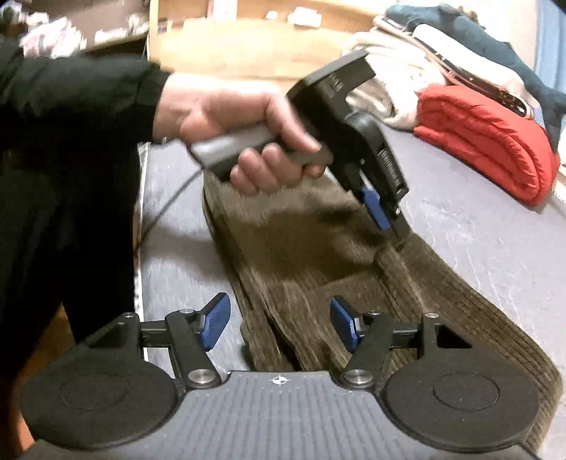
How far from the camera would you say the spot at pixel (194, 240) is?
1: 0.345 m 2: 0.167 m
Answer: 1
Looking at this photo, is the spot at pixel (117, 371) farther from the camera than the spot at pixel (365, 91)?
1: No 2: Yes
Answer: 1
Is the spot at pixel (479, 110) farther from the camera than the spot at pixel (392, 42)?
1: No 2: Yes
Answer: 1
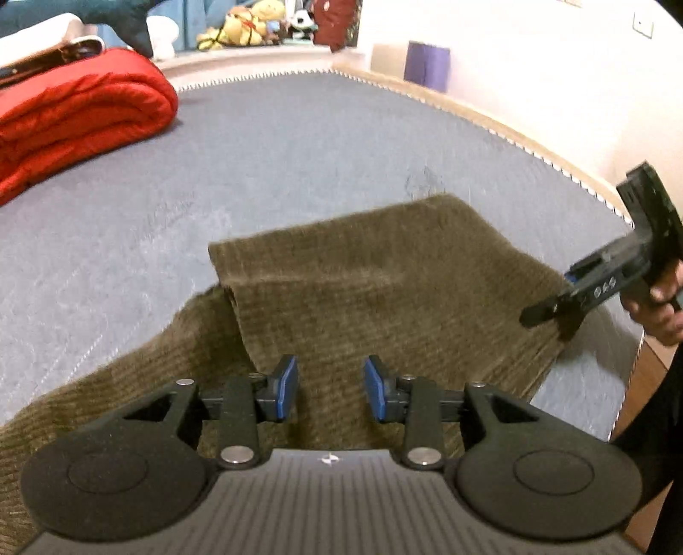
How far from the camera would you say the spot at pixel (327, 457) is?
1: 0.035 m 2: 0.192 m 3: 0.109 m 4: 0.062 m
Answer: 4
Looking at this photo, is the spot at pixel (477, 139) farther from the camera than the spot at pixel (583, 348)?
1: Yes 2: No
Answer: 1
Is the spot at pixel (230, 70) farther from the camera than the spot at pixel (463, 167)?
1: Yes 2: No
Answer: 1
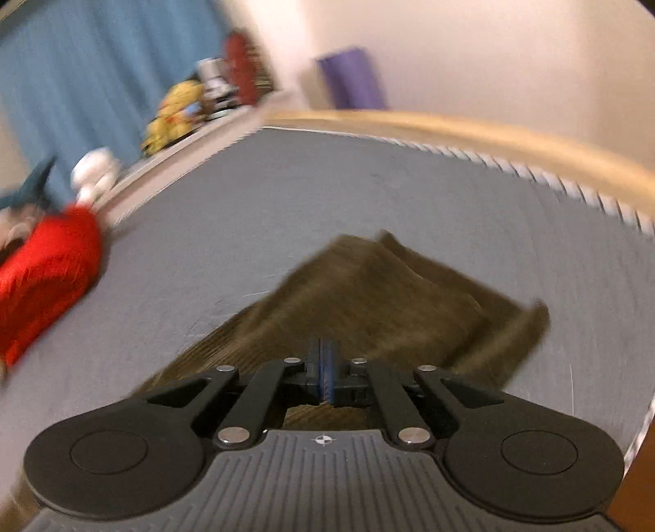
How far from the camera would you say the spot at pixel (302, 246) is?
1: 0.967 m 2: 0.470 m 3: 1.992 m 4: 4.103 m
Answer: 2
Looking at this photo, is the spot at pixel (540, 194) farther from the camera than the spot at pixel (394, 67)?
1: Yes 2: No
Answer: 2
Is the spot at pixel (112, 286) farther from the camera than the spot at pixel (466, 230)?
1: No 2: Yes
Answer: 2
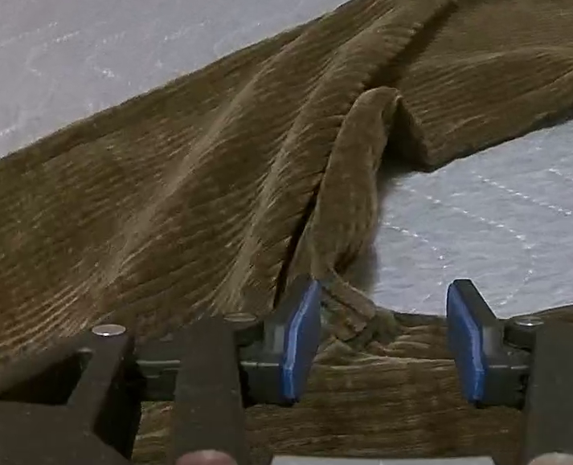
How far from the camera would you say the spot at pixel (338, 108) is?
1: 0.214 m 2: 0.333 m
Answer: 2
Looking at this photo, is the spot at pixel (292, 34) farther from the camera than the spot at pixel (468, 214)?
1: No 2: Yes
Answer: 2
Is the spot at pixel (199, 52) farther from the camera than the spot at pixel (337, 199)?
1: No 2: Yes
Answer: 2
